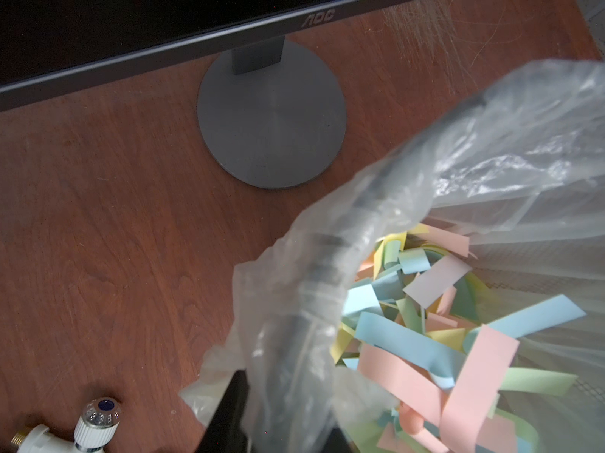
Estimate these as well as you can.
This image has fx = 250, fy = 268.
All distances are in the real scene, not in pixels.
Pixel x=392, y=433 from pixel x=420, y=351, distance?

7.1 centimetres

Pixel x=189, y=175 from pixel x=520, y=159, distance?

29.8 centimetres

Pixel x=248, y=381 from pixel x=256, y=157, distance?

27.9 centimetres

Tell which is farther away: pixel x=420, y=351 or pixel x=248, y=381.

pixel x=420, y=351

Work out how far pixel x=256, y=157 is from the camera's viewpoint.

31.6 centimetres

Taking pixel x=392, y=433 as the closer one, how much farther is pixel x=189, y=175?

11.6 centimetres

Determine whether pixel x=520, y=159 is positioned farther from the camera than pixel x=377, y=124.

no

